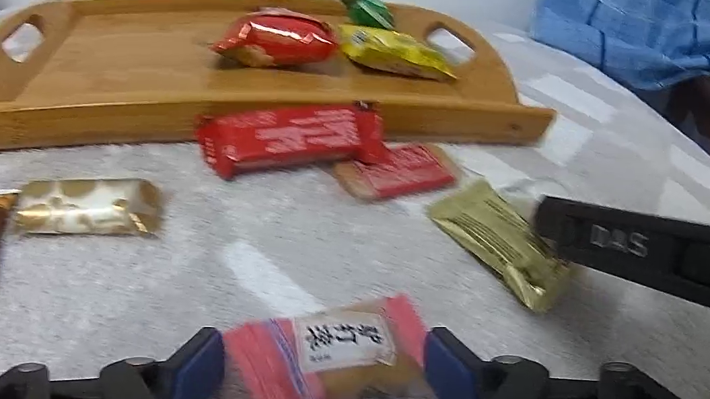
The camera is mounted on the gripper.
need width of the red chocolate bar located at <287, 135>
In metres, please.
0.030 meters

How long is the red chocolate bar located at <287, 135> please, in metres?
0.092 meters

Which is closest to the camera between the red chocolate bar located at <287, 135> and the bamboo tray?
the red chocolate bar

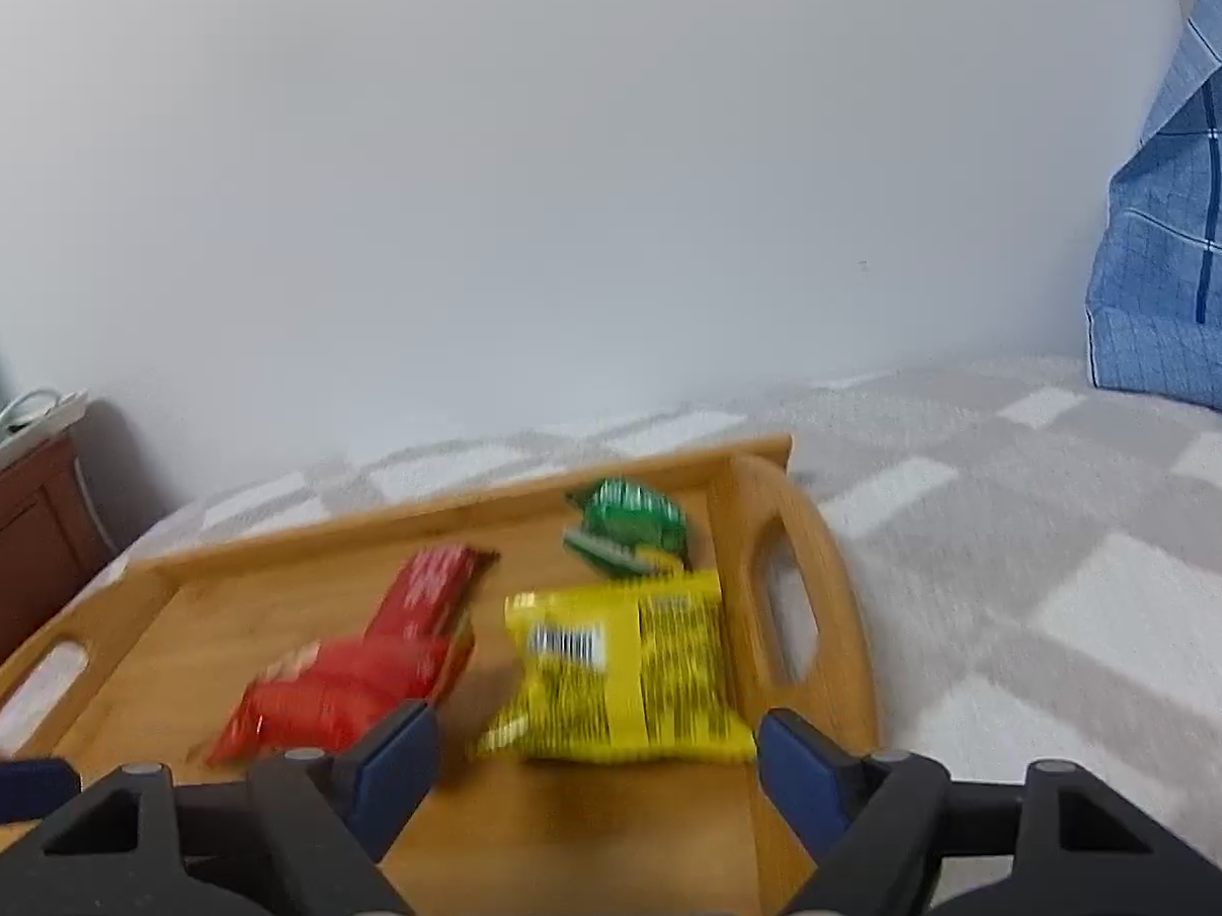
How long is the green packet located at <623, 512> please, in metres?
0.045 meters

Which is closest to the camera between the green packet located at <623, 512> and the yellow snack packet located at <623, 663>?
the yellow snack packet

